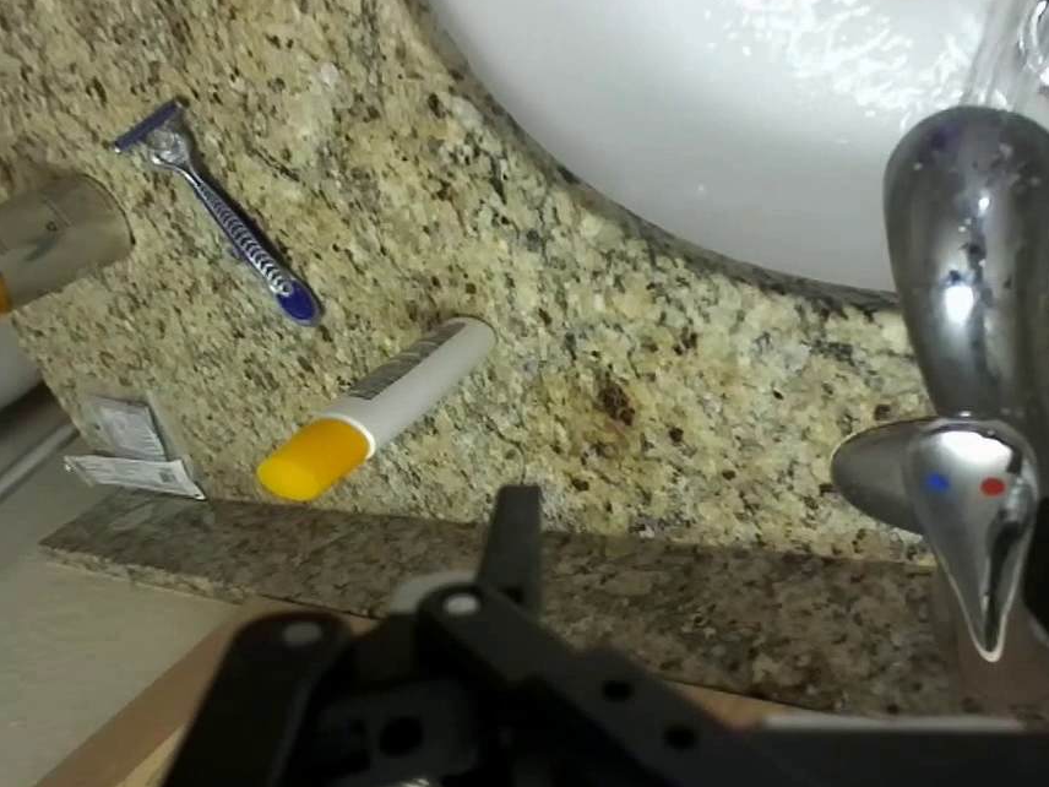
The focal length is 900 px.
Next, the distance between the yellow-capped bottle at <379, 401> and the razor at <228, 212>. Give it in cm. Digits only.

17.0

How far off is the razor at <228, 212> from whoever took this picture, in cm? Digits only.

45.2

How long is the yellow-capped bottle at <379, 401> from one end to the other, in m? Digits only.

0.117

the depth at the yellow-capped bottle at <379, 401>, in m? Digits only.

0.356

